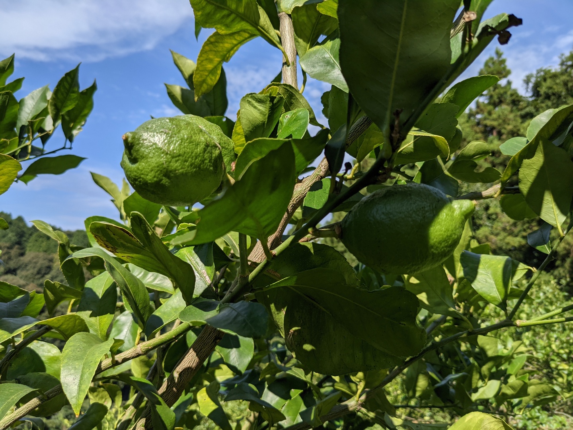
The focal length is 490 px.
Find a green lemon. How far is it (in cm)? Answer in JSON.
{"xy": [404, 227], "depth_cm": 29.4}
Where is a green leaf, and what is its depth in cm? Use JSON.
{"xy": [366, 303], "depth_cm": 31.1}
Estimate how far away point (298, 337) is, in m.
0.346
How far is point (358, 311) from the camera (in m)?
0.317
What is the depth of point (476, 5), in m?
0.248
